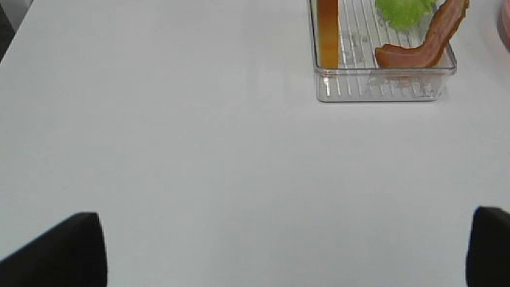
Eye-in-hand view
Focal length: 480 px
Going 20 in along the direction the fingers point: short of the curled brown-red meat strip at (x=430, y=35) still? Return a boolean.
false

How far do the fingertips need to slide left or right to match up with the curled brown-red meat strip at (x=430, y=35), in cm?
15.5 cm right

